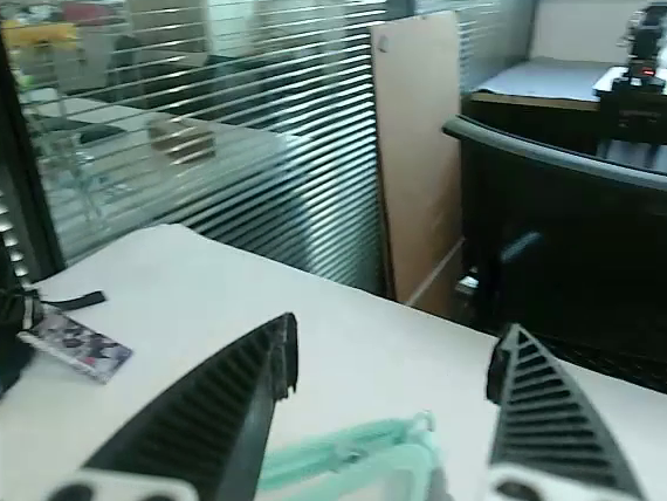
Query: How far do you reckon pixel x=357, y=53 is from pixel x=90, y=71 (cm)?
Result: 71.9 cm.
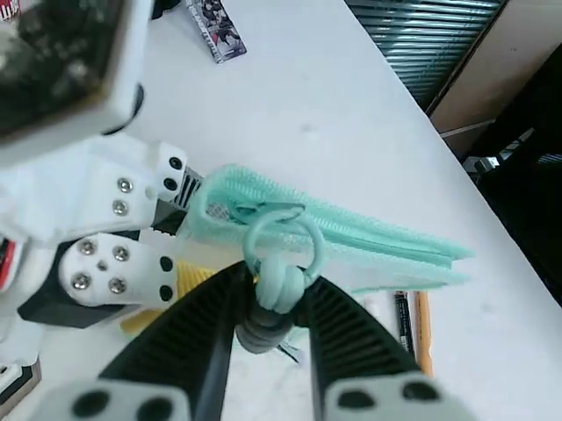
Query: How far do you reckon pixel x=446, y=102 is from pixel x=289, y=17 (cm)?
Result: 99.8 cm.
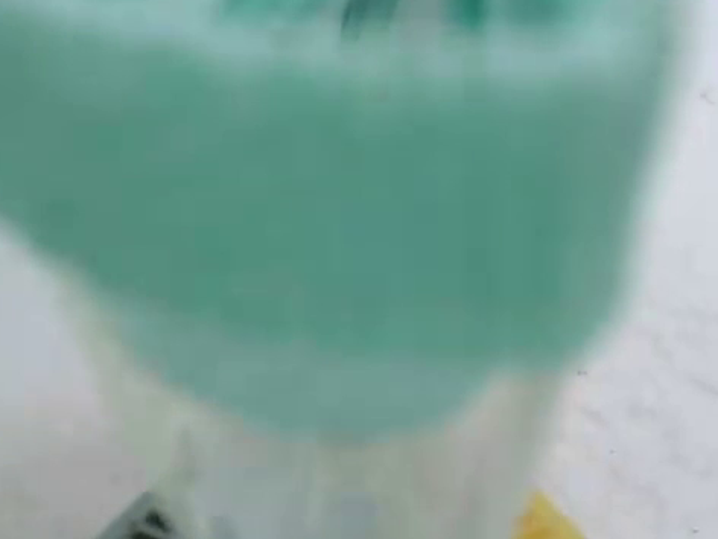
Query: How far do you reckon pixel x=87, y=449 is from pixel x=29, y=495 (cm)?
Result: 2.7 cm.
